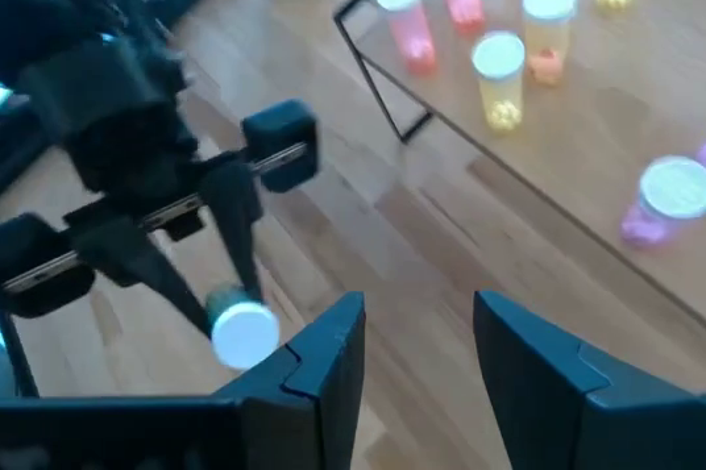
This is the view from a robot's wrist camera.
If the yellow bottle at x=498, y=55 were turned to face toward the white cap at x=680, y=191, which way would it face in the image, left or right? right
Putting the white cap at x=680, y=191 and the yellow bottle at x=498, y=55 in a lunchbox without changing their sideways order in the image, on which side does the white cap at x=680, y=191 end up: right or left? right
